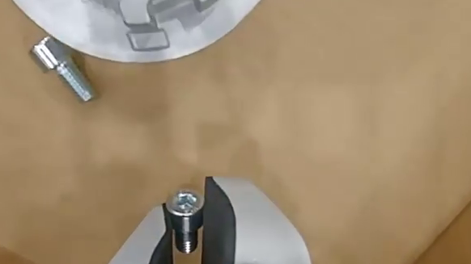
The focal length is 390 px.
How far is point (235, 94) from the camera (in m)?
0.134
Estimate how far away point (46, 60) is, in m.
0.121
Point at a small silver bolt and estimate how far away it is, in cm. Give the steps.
Position in the image: (184, 217)
Opposite edges: (183, 189), (183, 253)
Size in the image = 253 - 189 = 64 px
Real size ≈ 2.0 cm
Distance from the camera = focal length * real size / size in the image = 390 * 2.0 / 64 = 12.2 cm
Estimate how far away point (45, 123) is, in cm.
13.8
